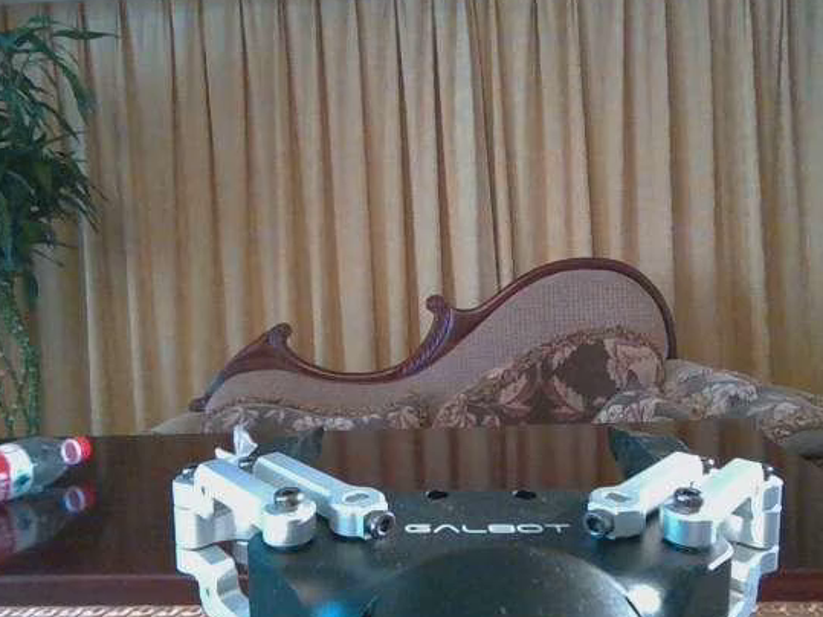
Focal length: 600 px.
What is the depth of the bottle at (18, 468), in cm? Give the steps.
Actual span ≈ 6.0 cm
Opposite edges: (10, 443), (27, 492)
Span in pixels = √((27 - 10)² + (492 - 443)²) = 52 px
Distance = focal length · actual span / span in pixels = 600 · 6.0 / 52 = 69.2 cm
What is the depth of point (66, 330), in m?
2.689
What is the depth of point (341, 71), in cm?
258.9
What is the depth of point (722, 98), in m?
2.530
